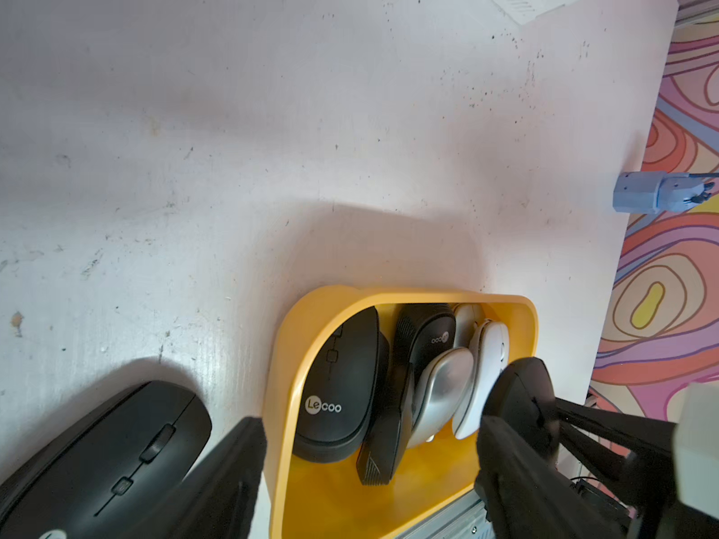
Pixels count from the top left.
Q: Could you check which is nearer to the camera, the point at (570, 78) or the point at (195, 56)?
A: The point at (195, 56).
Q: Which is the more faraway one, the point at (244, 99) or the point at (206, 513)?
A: The point at (244, 99).
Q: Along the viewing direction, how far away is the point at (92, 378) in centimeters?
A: Roughly 15.5 centimeters.
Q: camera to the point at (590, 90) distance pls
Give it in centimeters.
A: Roughly 37.7 centimeters.
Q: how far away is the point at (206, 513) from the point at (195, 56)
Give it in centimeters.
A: Roughly 17.8 centimeters.
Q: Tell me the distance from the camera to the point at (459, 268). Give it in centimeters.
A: Roughly 29.8 centimeters.
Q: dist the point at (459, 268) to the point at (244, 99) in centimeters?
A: Roughly 22.7 centimeters.
